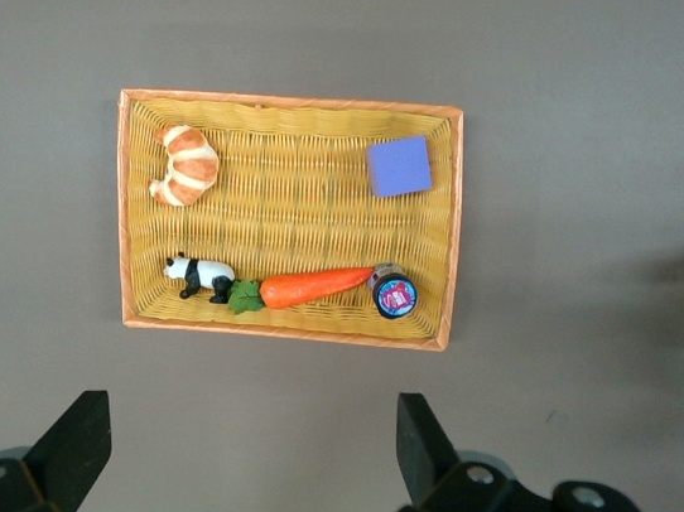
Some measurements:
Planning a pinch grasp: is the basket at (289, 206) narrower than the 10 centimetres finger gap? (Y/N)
N.
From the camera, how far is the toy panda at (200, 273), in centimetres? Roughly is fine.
62 centimetres.
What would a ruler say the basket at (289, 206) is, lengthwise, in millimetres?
398 millimetres.
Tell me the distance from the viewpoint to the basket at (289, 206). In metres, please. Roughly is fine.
0.63 metres.
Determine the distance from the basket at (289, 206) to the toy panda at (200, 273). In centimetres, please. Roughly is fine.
14 centimetres.
